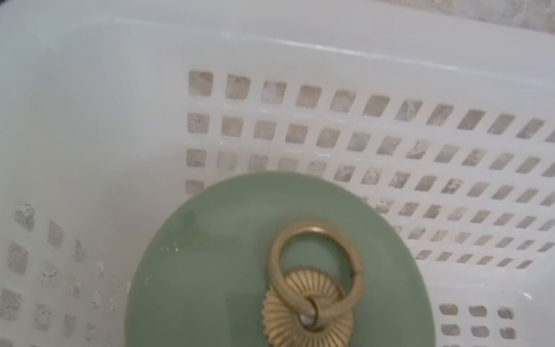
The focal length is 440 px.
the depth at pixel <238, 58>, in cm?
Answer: 12.4 cm
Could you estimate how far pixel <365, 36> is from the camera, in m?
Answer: 0.128 m
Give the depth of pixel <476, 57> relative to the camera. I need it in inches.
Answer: 5.3 in
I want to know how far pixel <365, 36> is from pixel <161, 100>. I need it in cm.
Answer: 5.8 cm
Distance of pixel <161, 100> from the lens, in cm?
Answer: 13.2 cm
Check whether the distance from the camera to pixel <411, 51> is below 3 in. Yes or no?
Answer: no
